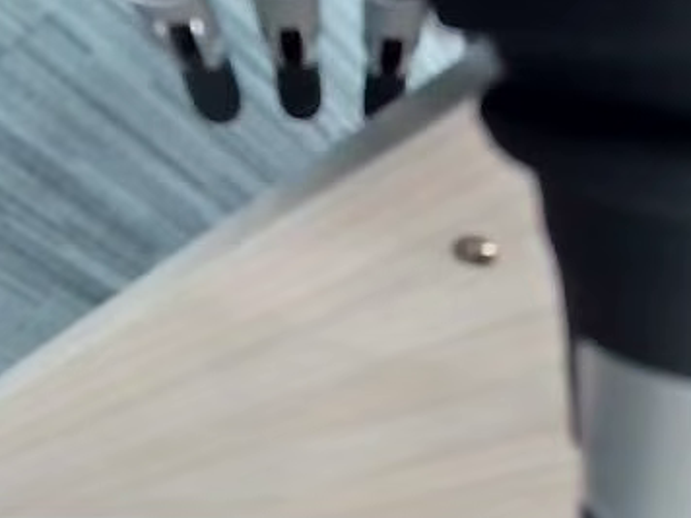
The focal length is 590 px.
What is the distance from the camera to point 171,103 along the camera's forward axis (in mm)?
860

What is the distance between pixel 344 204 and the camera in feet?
0.435

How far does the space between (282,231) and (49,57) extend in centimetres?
75.0

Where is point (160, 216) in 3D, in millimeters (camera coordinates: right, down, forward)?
(-242, -59, 782)

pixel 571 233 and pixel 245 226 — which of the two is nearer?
pixel 571 233

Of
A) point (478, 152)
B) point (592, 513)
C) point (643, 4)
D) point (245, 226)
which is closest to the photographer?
point (643, 4)

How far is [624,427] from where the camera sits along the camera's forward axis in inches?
2.42

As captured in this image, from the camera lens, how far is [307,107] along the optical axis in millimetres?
212

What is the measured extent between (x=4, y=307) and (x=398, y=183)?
2.016 ft

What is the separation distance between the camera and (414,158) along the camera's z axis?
0.120 meters

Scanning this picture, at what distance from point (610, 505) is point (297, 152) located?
38.27 inches

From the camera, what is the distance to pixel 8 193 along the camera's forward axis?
662 millimetres

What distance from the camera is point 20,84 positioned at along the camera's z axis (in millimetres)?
711

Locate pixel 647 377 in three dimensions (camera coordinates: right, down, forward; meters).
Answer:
(0.028, 0.011, 0.054)

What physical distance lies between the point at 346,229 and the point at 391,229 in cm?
1.0

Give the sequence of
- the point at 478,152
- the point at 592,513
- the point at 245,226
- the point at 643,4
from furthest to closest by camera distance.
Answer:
the point at 245,226 > the point at 478,152 > the point at 592,513 > the point at 643,4

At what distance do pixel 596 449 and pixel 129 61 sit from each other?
34.76 inches

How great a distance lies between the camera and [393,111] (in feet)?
0.398

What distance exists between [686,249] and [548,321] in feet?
0.315

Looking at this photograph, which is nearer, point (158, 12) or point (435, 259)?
point (435, 259)

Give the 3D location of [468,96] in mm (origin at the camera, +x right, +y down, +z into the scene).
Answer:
(23, -31, 107)

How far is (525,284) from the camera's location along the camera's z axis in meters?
0.128

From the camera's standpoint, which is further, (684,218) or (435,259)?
(435,259)
